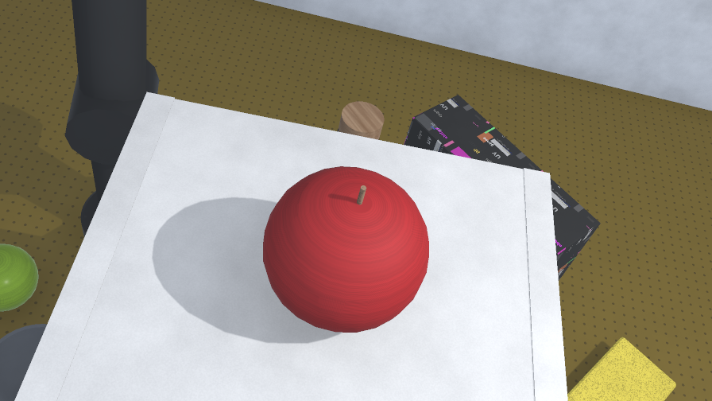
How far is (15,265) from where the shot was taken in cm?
67.5

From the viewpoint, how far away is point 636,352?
76.1 cm

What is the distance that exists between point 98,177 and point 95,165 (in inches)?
0.59

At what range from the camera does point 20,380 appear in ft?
2.097

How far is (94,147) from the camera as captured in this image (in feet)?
2.038

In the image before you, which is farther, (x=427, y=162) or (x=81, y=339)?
(x=427, y=162)

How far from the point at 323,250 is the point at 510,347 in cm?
12.2

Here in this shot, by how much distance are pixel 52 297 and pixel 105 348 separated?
0.433m

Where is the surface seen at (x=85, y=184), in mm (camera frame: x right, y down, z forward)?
(-301, -18, 811)

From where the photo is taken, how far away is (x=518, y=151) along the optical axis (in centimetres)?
63.8

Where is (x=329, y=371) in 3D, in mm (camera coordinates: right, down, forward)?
(-13, 80, 343)

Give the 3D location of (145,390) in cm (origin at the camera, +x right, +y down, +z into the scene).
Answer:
(-9.3, 8.4, 32.2)

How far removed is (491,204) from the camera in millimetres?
424

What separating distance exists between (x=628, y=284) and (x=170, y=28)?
2.218 feet

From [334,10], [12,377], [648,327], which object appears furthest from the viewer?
[334,10]

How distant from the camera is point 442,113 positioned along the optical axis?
65.1cm

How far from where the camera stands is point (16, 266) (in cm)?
67.5

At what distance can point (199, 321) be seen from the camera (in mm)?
347

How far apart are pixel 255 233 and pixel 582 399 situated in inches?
18.38

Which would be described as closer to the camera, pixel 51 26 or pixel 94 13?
pixel 94 13

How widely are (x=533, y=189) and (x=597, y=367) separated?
0.378m

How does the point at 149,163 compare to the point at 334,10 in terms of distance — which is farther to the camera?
the point at 334,10

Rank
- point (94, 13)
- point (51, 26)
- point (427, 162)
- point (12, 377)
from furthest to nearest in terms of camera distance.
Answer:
point (51, 26) → point (12, 377) → point (94, 13) → point (427, 162)
